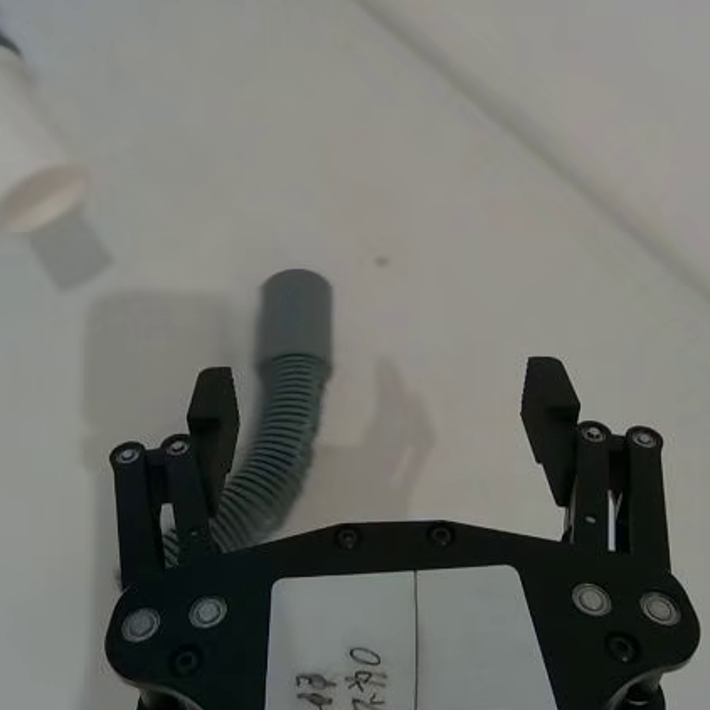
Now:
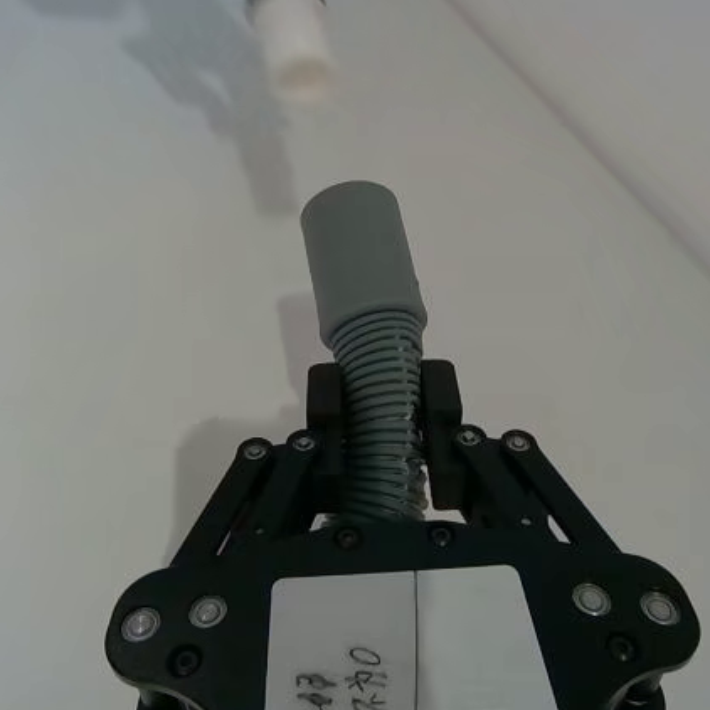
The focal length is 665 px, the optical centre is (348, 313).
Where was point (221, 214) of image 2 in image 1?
[5, 338]
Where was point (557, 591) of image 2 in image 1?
on the gripper
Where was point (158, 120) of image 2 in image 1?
out of view
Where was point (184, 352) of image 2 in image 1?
out of view
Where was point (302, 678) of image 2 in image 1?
on the gripper
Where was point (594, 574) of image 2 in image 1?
on the gripper
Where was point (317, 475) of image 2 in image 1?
on the gripper
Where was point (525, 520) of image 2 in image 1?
on the gripper
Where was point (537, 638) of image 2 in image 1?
on the gripper
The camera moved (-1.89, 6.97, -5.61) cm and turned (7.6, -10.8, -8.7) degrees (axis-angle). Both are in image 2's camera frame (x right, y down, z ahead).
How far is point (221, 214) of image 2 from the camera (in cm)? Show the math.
In image 1: (5, 338)
Lens distortion: small
Corrected for the turn = (5, 338) rotated by (-7.6, 10.8, 8.7) degrees = (142, 382)
Disparity in y = 382 - 214 = 168 px
Pixels from centre = 382 - 313 = 69 px
Depth = (focal length * move down - pixels from centre * move ahead) / disparity = (665 * 6.97 - 69 * (-5.61)) / 168 = (4635.05 - (-387.09)) / 168 = 5022.14 / 168 = 29.9 cm
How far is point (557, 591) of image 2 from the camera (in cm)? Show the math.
In image 1: it moves with the camera, so can't triangulate
Depth by eye ~ 10.7 cm
